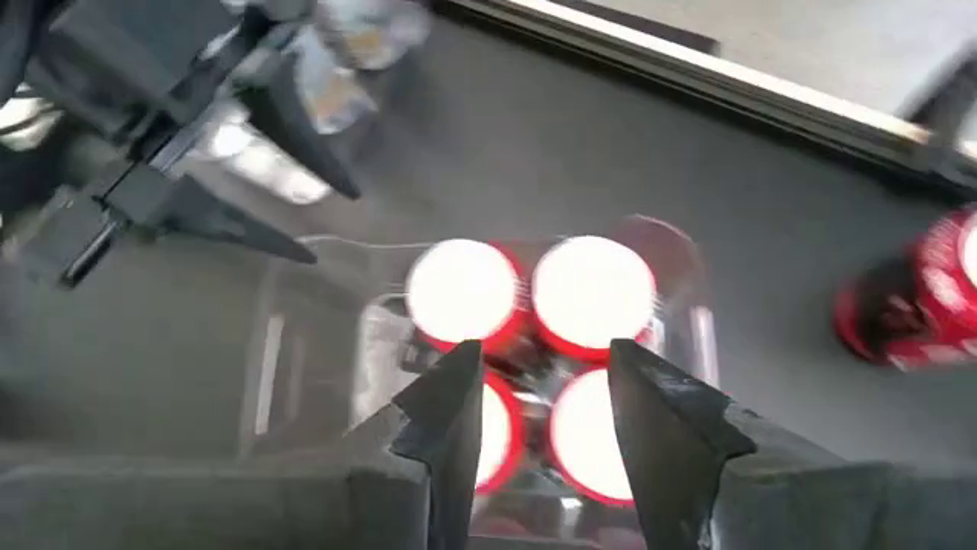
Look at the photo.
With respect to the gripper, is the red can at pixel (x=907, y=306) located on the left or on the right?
right
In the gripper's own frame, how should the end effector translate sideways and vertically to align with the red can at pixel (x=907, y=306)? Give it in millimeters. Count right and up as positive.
[201, -47]
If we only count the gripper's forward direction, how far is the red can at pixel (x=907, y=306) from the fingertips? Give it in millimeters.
135
